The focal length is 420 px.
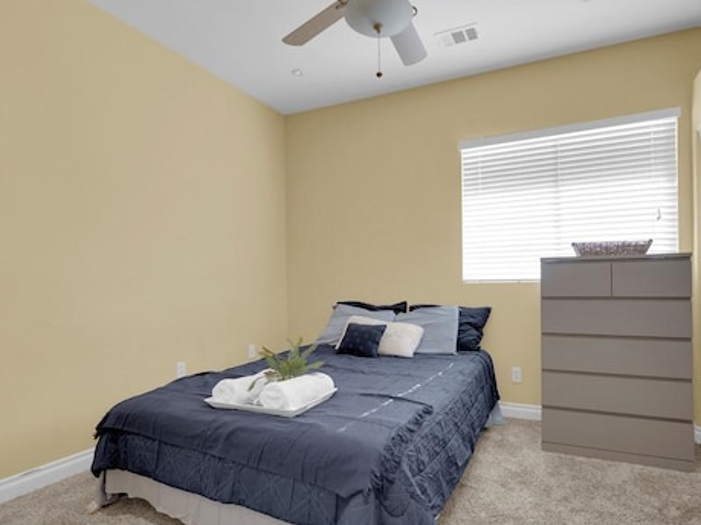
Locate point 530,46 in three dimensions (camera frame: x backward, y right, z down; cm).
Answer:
(-292, 130, -153)

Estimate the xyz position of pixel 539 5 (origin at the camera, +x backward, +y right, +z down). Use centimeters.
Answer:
(-249, 116, -155)

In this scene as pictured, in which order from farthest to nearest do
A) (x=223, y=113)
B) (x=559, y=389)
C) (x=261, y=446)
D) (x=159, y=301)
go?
1. (x=223, y=113)
2. (x=159, y=301)
3. (x=559, y=389)
4. (x=261, y=446)

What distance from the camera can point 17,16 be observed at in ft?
8.04

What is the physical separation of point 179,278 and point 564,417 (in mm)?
2823

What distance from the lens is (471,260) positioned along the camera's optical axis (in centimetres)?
335

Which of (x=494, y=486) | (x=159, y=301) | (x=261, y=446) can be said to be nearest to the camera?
(x=261, y=446)

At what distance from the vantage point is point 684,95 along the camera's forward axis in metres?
2.63

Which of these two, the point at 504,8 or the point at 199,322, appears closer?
the point at 504,8

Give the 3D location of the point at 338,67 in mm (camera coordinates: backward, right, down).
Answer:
(-3350, -69, -1503)

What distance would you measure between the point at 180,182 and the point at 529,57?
2.75 metres

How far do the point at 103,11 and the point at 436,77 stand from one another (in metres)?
2.28

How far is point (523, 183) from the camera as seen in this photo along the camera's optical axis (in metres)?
3.18

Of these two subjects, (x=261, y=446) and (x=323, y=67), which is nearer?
(x=261, y=446)

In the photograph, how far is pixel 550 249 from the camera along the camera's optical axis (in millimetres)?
3057

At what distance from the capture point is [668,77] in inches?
105

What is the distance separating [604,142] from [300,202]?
8.86 ft

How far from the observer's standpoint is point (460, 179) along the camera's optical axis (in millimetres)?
3403

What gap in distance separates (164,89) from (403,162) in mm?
1872

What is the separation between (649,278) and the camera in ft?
7.19

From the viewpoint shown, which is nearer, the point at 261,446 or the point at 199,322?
the point at 261,446

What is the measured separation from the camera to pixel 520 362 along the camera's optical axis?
3089mm

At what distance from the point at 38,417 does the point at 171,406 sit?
1.03 m
